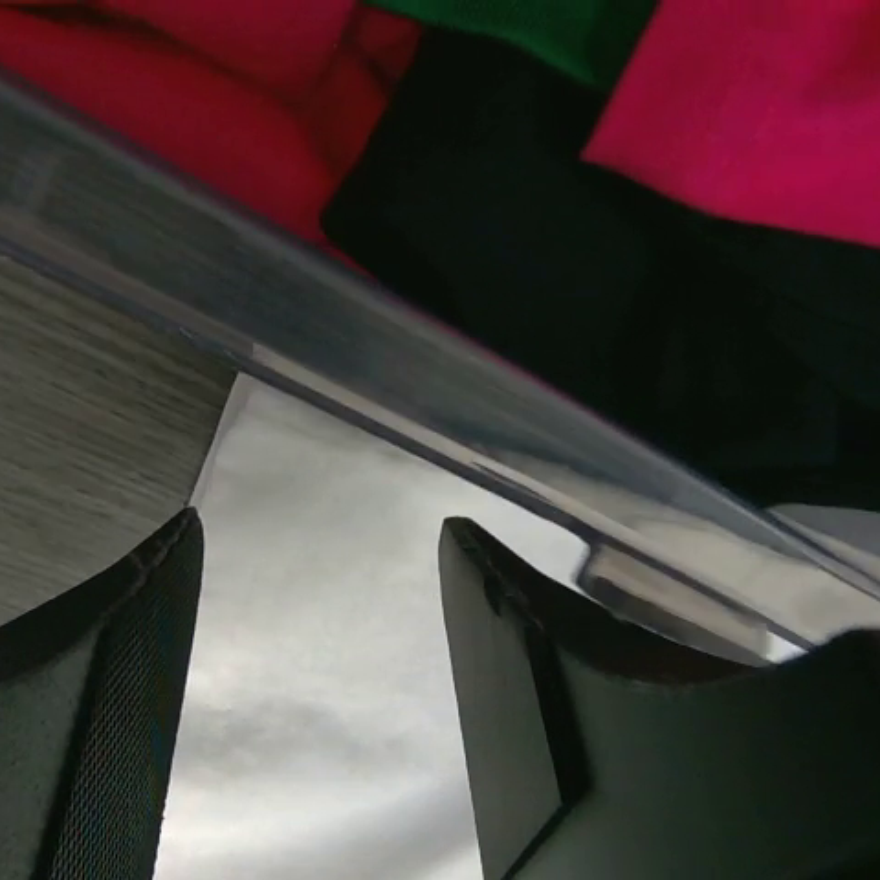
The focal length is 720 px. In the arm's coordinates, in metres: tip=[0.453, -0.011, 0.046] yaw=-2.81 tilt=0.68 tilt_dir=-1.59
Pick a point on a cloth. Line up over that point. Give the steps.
Cloth: pixel (763, 110)
Going straight down, the gripper lands at: (295, 491)
Gap right in the picture ≈ 0.062 m
Gap up in the picture ≈ 0.078 m
Picture right, in the arm's axes = (cos(yaw), sin(yaw)) = (cos(-2.81), sin(-2.81)) = (-0.946, -0.326)
Picture up, in the arm's axes = (-sin(yaw), cos(yaw)) = (0.326, -0.946)
Move = gap right × picture right + gap up × picture up = 0.062 × (-0.946, -0.326) + 0.078 × (0.326, -0.946) = (-0.033, -0.094) m
Target = tip + move = (0.453, -0.011) + (-0.033, -0.094) = (0.420, -0.105) m
Distance to move = √((-0.033)² + (-0.094)²) = 0.100 m
Lined up before moving (within 0.02 m)? 0.100 ≥ 0.02, so no
